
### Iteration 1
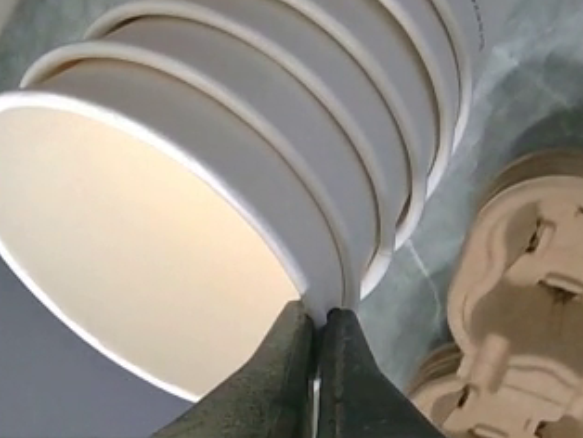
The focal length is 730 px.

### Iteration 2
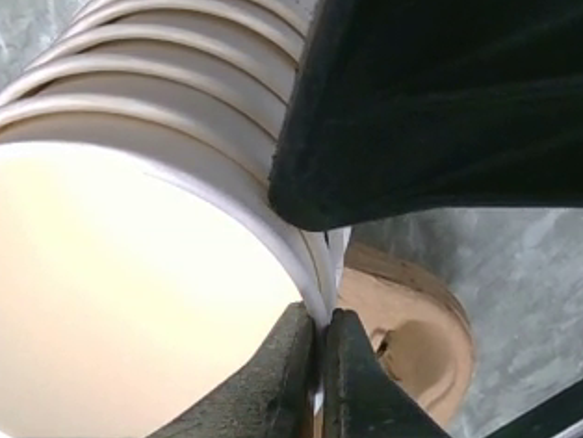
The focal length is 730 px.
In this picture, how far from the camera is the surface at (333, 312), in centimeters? Roughly 13.7 cm.
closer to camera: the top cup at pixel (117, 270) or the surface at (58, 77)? The surface at (58, 77).
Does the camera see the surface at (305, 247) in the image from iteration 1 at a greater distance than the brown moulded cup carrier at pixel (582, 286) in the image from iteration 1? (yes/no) No.
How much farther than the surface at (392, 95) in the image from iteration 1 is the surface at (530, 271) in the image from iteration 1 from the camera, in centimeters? Roughly 18.2 cm.
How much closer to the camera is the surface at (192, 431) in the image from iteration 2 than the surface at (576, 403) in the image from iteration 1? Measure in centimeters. 24.2 cm.
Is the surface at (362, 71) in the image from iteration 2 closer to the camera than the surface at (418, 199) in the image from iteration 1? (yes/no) Yes.
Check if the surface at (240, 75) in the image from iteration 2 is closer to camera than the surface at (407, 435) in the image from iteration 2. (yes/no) No.
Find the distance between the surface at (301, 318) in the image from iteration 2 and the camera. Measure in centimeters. Roughly 13.2 cm.
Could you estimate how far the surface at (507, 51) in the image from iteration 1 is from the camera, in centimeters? Roughly 31.5 cm.
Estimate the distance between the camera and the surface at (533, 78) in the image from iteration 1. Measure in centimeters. Roughly 31.8 cm.
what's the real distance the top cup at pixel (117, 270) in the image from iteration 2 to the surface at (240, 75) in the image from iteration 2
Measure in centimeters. Roughly 6.7 cm.
